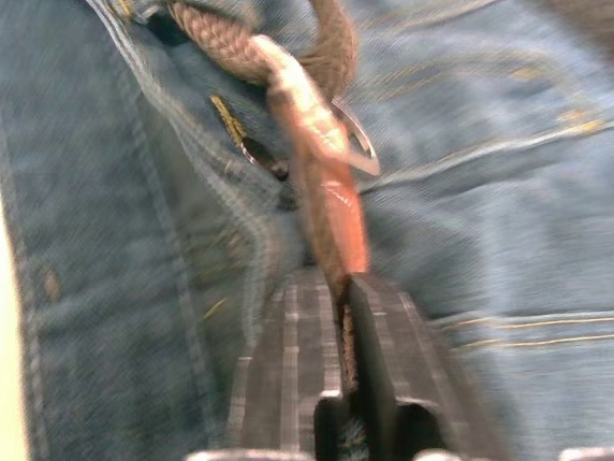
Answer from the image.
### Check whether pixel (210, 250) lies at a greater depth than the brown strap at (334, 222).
yes

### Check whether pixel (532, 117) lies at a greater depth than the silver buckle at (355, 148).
yes

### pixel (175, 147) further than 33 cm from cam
no

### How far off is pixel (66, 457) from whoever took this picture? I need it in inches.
Close to 4.0 in.

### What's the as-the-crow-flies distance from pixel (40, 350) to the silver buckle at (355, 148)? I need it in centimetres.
The distance is about 10.1 cm.

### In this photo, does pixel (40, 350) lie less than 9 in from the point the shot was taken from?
yes

